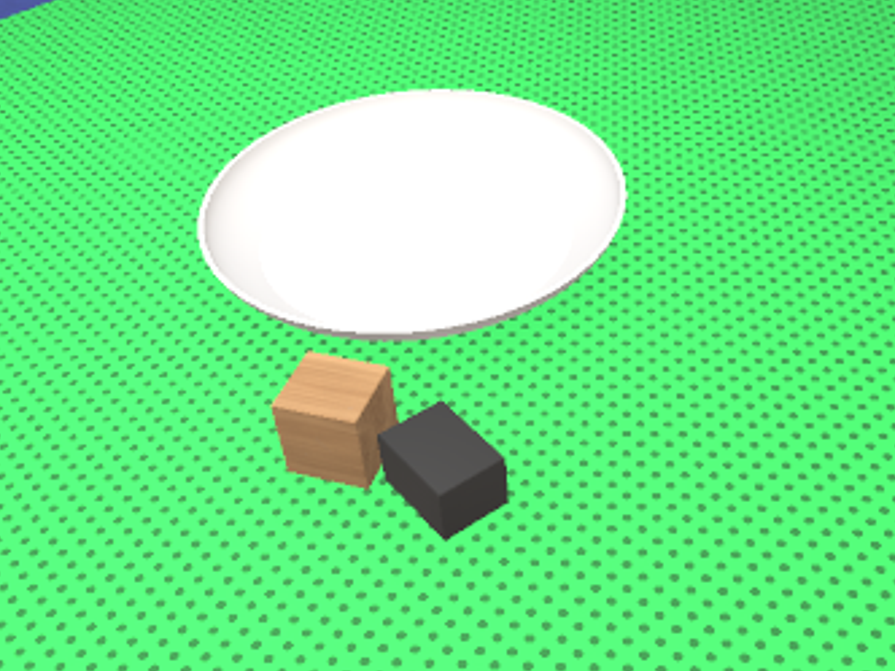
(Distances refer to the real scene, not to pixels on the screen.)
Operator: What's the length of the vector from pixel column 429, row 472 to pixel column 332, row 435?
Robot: about 5.1 centimeters
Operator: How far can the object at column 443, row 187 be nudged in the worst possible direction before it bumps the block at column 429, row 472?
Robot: about 5.0 centimeters
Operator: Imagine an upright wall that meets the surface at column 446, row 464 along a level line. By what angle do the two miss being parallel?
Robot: about 90°
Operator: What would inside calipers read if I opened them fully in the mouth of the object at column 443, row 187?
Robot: about 24.0 centimeters
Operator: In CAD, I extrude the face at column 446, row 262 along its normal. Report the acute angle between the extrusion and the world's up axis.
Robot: about 0°
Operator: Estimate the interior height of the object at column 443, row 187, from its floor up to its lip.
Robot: about 2.5 centimeters
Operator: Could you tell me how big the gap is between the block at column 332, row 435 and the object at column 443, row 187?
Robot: about 3.1 centimeters
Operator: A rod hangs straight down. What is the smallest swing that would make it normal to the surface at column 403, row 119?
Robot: about 42°
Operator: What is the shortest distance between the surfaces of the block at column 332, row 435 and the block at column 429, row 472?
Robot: about 0.5 centimeters
